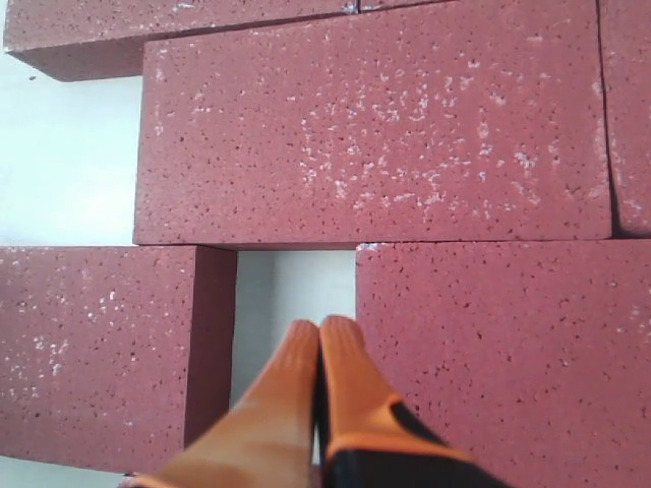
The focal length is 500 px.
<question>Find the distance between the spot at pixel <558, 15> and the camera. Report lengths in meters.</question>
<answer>around 0.232 m</answer>
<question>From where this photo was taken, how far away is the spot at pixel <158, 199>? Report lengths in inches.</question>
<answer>around 11.0 in</answer>
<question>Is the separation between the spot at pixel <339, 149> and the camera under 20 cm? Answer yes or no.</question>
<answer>no</answer>
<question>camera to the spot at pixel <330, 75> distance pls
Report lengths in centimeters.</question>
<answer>around 26.0 cm</answer>
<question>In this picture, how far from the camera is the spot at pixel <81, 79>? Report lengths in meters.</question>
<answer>around 0.352 m</answer>
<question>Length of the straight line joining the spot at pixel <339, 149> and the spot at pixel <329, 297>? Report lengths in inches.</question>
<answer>around 3.6 in</answer>
